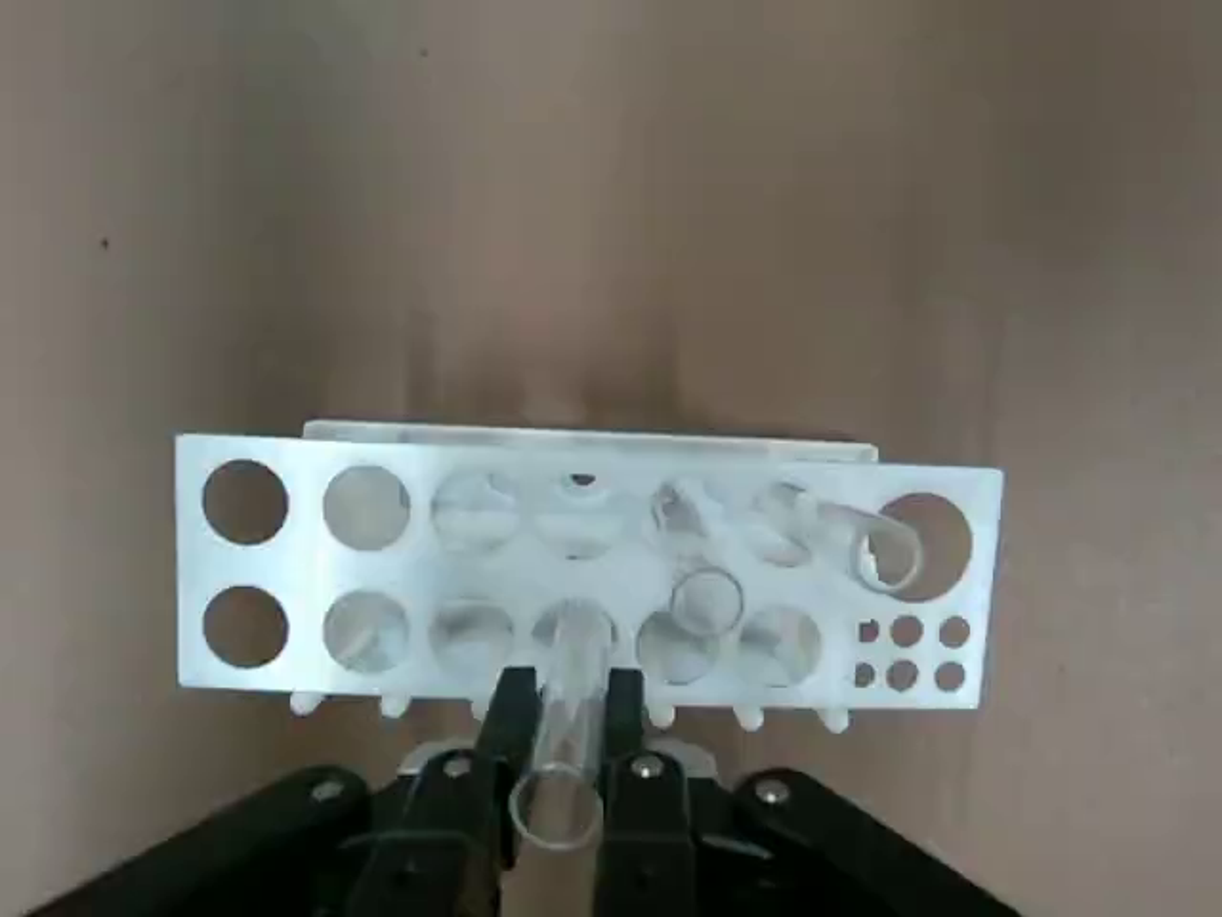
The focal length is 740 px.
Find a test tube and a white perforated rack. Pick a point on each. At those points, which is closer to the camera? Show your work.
Test tube: at (554, 801), depth ~ 12.2 cm
White perforated rack: at (447, 610), depth ~ 19.9 cm
Compare the depths: 12.2 < 19.9
Closer to the camera: test tube
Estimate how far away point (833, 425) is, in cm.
29.3
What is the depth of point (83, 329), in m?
0.280
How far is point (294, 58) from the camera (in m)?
0.272
